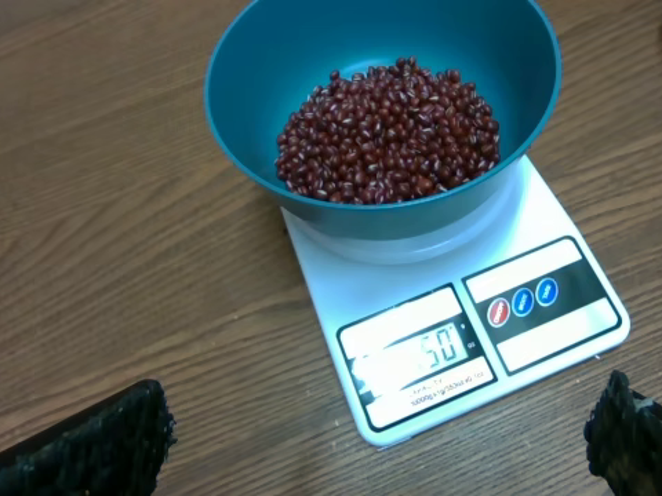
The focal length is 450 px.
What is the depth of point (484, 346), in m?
0.230
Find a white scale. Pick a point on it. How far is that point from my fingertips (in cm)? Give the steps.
Where the fingertips would meet: pixel (385, 407), depth ≈ 9.5 cm
White scale: pixel (542, 207), depth ≈ 25.8 cm
Ahead = object depth − fingertip depth = 25.8 − 9.5 = 16.3 cm
Right of the fingertips ≈ 8.9 cm
Down from the fingertips ≈ -5.8 cm
Total distance = √(ahead² + right² + down²) = √(16.3² + 8.9² + (-5.8)²) = 19.5 cm
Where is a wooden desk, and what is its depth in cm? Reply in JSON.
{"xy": [84, 248], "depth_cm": 29.7}
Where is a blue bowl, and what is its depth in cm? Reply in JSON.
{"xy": [239, 86], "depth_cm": 23.5}
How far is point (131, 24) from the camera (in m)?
0.405
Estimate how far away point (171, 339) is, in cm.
26.2
